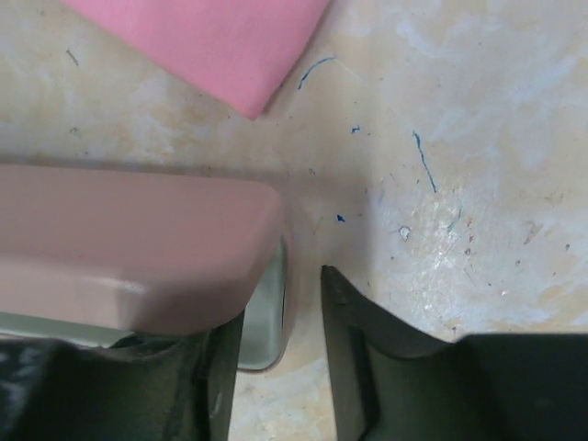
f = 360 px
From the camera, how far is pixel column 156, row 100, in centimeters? 15 cm
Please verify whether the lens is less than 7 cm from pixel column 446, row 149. No
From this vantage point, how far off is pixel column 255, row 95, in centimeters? 13 cm
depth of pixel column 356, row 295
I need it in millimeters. 109 mm
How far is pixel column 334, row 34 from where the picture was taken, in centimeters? 13 cm
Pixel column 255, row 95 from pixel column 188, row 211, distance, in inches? 2 in
